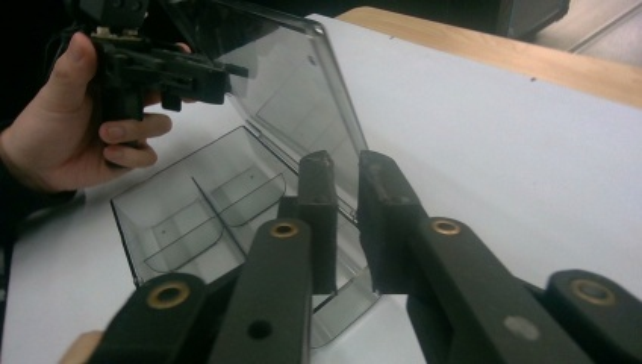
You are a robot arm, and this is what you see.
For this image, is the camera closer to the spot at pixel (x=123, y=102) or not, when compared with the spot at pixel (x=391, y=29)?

Yes.

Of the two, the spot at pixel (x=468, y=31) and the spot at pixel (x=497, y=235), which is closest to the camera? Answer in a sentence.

Out of the spot at pixel (x=468, y=31) and the spot at pixel (x=497, y=235), closest to the camera is the spot at pixel (x=497, y=235).

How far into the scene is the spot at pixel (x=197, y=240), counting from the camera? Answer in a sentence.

From the lens, the spot at pixel (x=197, y=240) is about 10.3 inches away.

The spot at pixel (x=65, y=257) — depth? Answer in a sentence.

Relative to the camera, the spot at pixel (x=65, y=257) sits at a depth of 11.0 inches.

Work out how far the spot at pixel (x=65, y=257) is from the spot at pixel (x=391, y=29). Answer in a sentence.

The straight-line distance between the spot at pixel (x=65, y=257) and the spot at pixel (x=391, y=29) is 20.1 inches.

